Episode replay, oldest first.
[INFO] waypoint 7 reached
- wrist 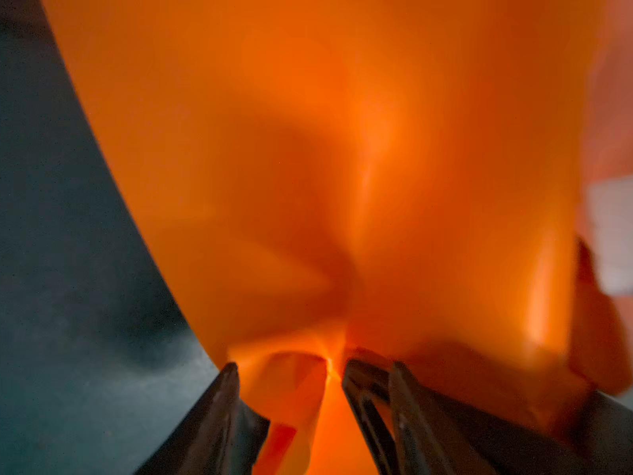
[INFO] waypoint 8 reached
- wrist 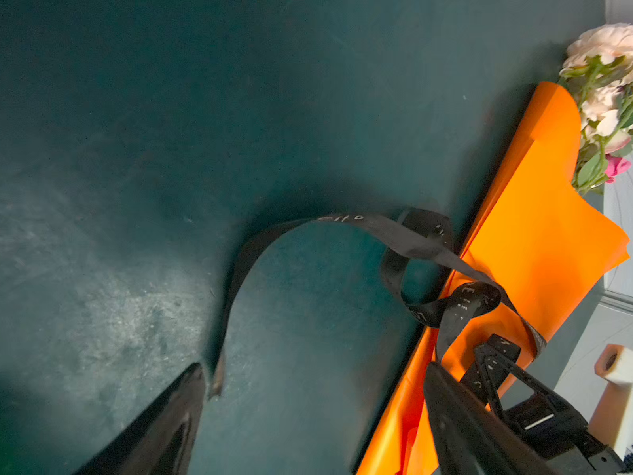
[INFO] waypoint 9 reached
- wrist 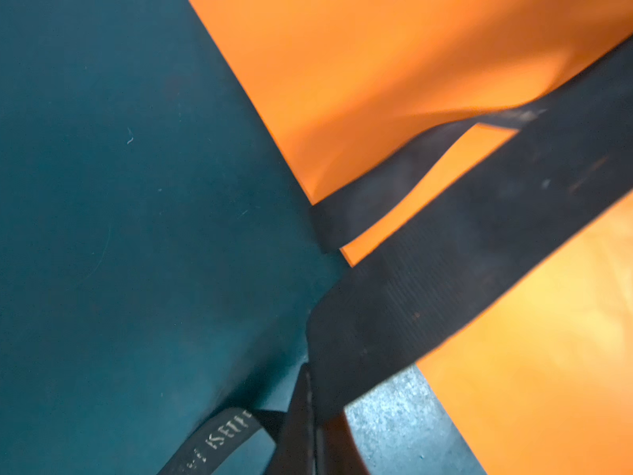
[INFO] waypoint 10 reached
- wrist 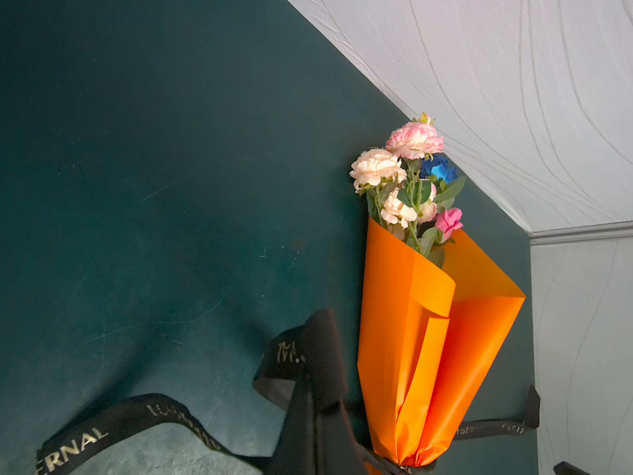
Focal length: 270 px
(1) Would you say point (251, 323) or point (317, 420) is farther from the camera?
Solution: Point (251, 323).
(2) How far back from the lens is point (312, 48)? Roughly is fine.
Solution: Roughly 36 centimeters.
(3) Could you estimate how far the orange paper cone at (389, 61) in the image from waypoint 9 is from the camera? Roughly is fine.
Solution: Roughly 12 centimeters.
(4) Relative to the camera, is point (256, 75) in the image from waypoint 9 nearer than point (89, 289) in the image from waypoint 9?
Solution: Yes.
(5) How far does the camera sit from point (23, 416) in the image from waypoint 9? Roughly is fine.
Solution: Roughly 19 centimeters.
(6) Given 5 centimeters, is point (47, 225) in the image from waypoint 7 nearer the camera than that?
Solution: No.
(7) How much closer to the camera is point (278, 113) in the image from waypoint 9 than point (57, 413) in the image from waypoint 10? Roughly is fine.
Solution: 5 centimeters.
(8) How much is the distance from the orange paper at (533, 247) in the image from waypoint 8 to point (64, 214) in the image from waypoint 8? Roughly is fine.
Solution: Roughly 40 centimeters.
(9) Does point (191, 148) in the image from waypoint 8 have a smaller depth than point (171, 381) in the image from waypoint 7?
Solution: No.
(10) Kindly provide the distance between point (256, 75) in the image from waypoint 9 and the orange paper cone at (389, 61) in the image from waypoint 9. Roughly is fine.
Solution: Roughly 7 centimeters.
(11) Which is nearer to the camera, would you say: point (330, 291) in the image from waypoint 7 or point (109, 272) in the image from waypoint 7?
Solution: Point (109, 272) in the image from waypoint 7.
